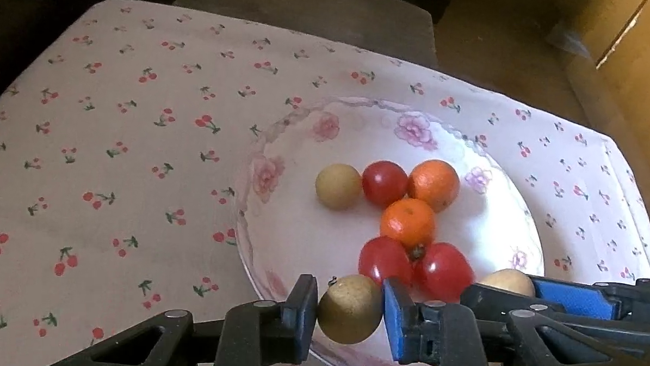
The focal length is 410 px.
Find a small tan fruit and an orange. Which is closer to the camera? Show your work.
Small tan fruit: at (350, 315), depth: about 14.0 cm
Orange: at (433, 184), depth: about 24.3 cm
Compare the depths: 14.0 < 24.3
Answer: small tan fruit
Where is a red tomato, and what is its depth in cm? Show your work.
Position in the image: (383, 183)
Edges: (364, 194), (404, 170)
Size in the image = sqrt((404 - 364)^2 + (194 - 170)^2) = 47 px
True size: about 2.8 cm
Distance = focal length * true size / size in the image = 410 * 2.8 / 47 = 24.4 cm
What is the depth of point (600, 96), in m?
0.949
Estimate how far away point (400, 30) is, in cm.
42.2
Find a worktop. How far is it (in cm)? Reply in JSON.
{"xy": [82, 172], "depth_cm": 20.3}
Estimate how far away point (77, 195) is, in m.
0.194
